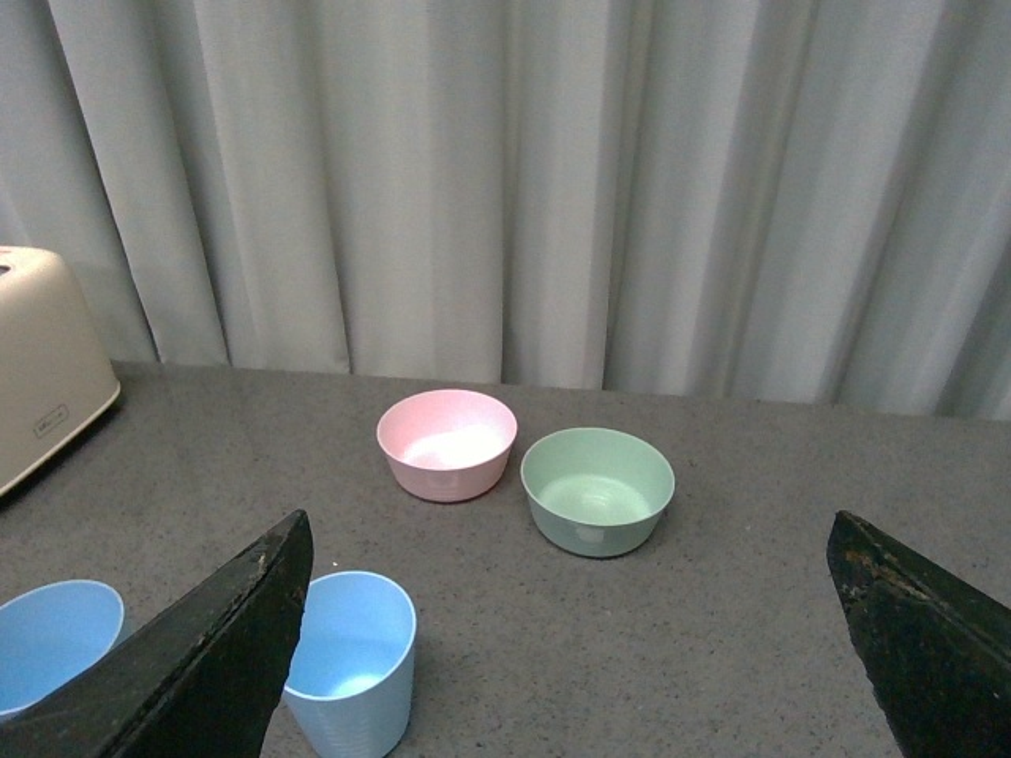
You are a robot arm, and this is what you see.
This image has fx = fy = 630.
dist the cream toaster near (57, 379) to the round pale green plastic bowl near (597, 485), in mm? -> 487 mm
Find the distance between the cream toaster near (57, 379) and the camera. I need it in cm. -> 55.6 cm
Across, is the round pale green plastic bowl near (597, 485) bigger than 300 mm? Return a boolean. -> false
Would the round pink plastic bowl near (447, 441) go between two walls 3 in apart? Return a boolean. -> false
